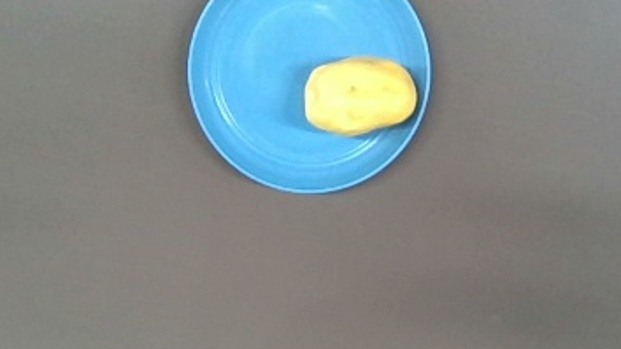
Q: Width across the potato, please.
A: approximately 6.0 centimetres
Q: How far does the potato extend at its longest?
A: approximately 9.1 centimetres
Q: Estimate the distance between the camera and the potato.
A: approximately 53.7 centimetres
